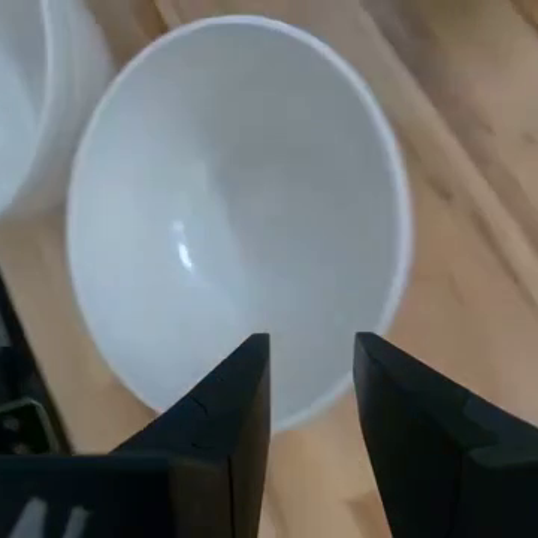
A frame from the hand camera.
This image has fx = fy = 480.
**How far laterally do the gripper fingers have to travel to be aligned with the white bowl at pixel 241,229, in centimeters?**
2.7 centimeters left

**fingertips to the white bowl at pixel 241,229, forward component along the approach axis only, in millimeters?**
~151 millimeters

